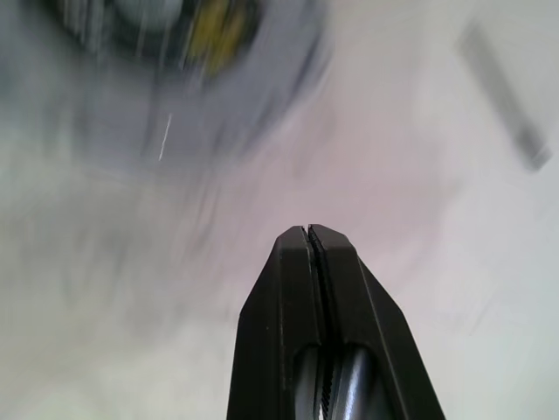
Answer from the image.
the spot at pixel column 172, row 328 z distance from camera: 0.15 meters
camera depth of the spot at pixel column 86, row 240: 0.13 meters
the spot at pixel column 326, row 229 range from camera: 0.09 meters
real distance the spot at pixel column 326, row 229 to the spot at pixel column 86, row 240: 0.09 meters
